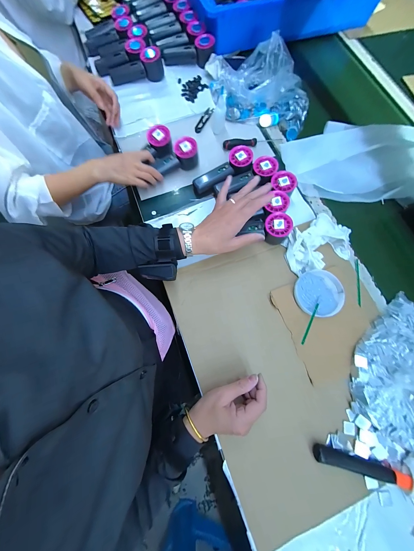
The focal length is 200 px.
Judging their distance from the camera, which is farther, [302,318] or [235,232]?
[302,318]

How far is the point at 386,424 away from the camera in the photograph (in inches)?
14.09

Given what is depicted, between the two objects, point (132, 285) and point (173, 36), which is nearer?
point (132, 285)

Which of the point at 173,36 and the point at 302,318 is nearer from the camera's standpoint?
the point at 302,318

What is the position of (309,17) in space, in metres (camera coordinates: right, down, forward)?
(0.325, -0.819, 0.642)

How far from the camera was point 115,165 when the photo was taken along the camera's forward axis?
451 mm

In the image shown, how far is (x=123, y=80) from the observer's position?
0.605 metres

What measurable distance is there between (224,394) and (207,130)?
2.142ft

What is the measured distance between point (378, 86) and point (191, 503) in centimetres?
176.7

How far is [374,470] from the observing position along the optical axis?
350 mm

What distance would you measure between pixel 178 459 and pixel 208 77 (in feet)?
3.147

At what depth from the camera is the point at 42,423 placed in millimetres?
145

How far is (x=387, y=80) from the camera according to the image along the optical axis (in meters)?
0.677

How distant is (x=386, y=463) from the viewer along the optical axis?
14.13 inches

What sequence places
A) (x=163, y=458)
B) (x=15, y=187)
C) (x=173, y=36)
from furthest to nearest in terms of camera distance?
(x=173, y=36) → (x=15, y=187) → (x=163, y=458)

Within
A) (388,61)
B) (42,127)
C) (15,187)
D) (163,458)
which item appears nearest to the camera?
(163,458)

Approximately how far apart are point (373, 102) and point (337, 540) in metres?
1.110

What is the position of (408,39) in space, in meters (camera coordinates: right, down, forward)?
(0.737, -0.864, 0.742)

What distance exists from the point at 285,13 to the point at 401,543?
1271 mm

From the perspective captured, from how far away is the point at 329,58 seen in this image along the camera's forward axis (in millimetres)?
696

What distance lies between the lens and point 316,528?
0.339m

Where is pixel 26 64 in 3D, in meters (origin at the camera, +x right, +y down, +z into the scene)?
(-0.384, -0.449, 0.432)

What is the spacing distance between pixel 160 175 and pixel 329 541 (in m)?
0.777
